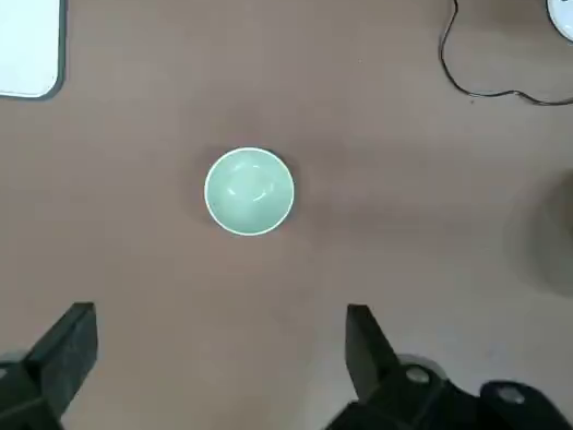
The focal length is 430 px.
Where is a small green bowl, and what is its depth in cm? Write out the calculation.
Location: (250, 192)
Opposite edges: (204, 192), (295, 192)
Size in the image = 295 - 204 = 91 px
Physical size ≈ 12.4 cm
Depth = focal length · physical size / size in the image = 430 · 12.4 / 91 = 58.6 cm
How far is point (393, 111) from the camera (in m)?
0.60
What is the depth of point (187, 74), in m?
0.60
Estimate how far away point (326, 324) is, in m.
0.65
